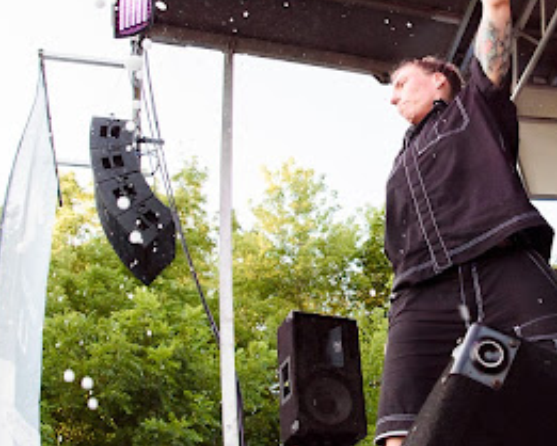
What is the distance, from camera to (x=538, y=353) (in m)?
1.56

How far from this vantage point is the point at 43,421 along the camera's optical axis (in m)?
14.7

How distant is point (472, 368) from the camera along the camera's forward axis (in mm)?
1507

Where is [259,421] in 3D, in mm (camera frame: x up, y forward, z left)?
(-3144, 16066, 316)

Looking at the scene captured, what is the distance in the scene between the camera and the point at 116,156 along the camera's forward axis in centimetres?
765

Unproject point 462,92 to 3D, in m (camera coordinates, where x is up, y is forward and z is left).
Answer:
(0.34, 2.67, -0.48)

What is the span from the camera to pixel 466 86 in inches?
105

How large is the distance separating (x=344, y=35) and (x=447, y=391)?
6.53m

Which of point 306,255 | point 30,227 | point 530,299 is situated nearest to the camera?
point 530,299

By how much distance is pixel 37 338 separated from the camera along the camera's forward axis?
6240 mm

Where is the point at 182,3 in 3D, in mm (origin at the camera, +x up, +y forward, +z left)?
(1639, 7463, 718)

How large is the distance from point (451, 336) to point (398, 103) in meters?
0.76

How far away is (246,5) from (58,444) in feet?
29.9

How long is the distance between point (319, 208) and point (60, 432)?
715 cm

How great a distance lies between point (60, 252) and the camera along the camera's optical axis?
17919 millimetres

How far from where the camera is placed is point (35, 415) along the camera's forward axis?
236 inches

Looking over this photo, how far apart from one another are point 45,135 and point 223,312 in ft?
5.78

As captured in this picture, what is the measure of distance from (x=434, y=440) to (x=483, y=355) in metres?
0.14

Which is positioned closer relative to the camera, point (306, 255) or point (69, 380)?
point (69, 380)

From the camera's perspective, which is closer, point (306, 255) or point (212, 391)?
point (212, 391)

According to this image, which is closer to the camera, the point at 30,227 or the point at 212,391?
the point at 30,227

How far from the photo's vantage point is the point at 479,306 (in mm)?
2410

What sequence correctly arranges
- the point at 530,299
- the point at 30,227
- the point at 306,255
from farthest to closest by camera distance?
the point at 306,255
the point at 30,227
the point at 530,299
